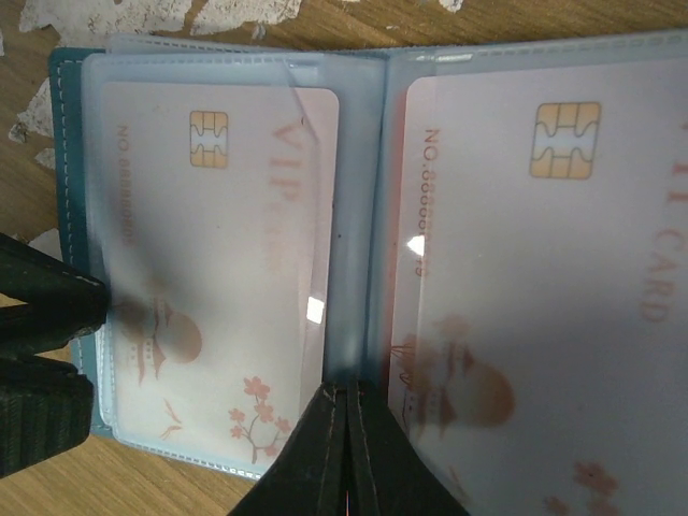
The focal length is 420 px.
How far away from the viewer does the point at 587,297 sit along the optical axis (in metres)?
0.07

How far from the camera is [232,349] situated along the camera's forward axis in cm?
9.4

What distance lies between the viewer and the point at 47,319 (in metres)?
0.10

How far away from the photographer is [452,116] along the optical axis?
7.1 cm

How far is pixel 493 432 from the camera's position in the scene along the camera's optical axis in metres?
0.08

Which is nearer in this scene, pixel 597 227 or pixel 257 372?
pixel 597 227

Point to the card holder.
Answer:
(66, 129)

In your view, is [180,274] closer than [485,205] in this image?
No

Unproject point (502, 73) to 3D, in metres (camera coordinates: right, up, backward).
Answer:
(0.025, 0.030, -0.067)

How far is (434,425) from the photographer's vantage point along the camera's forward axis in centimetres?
8.1

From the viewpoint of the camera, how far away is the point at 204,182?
0.09m

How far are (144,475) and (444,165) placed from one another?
4.80 inches

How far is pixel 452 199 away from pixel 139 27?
8.8 cm

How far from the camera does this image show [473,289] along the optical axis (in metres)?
0.07

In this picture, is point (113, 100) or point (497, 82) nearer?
point (497, 82)

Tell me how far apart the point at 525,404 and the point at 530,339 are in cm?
1.2

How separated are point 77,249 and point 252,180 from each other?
5.6cm

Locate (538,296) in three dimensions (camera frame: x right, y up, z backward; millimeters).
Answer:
(32, -6, -70)
